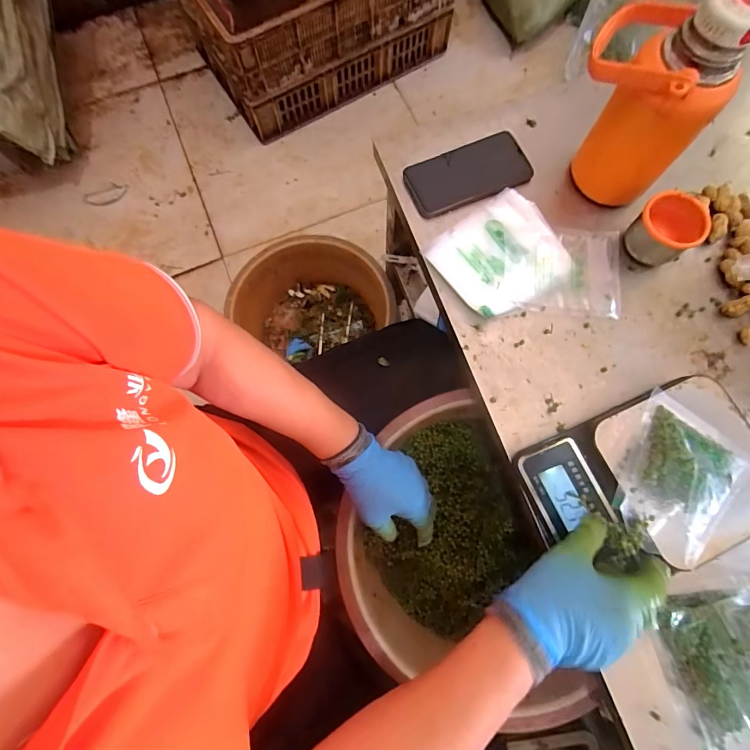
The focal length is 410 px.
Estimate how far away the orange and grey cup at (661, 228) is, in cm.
47.4
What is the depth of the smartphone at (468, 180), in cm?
51.7
